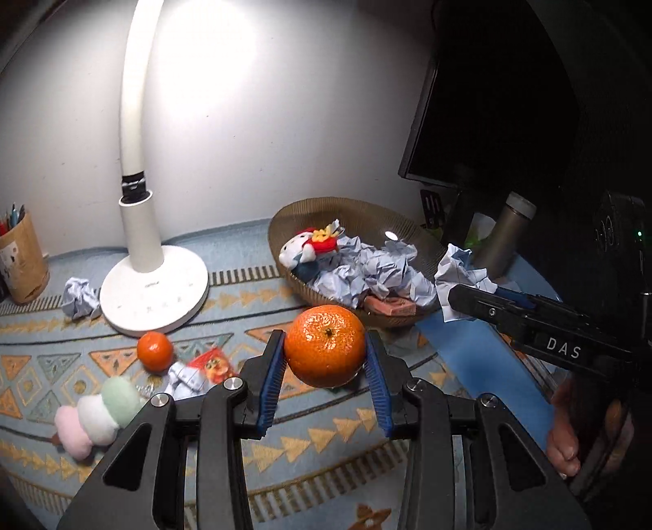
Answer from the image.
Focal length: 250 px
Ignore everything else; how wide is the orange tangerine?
1.4 inches

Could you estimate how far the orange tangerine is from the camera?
3.9 inches

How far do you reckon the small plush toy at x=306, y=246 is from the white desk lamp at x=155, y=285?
7.8 inches

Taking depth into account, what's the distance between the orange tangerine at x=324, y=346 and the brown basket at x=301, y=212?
13.0 inches

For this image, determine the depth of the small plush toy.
10.1 inches

